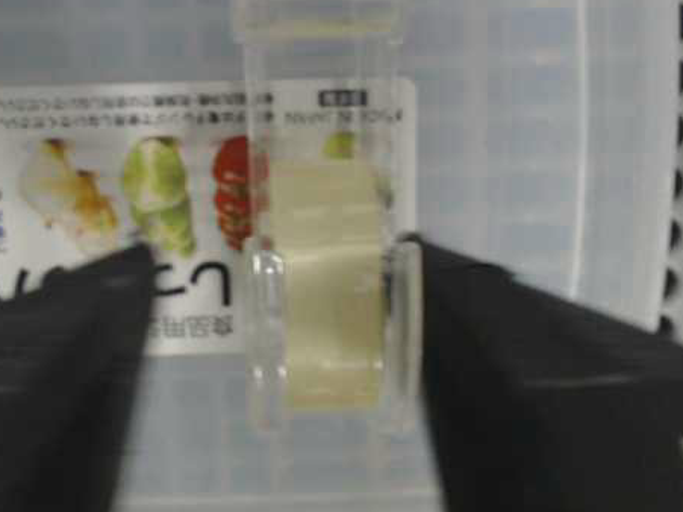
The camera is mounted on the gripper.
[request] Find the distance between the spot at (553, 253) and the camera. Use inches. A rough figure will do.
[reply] 8 inches, roughly.
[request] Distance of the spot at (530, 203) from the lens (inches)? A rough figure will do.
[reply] The spot at (530, 203) sits about 7 inches away.
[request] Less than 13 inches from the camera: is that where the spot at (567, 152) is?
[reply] yes
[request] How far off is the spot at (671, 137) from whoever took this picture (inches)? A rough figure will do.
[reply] It's roughly 7 inches from the lens.
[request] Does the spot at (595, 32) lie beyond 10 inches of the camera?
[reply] no
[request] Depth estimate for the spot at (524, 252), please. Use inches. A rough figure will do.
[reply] It's roughly 8 inches from the lens.
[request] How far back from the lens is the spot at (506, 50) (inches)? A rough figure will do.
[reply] I'd estimate 7 inches.
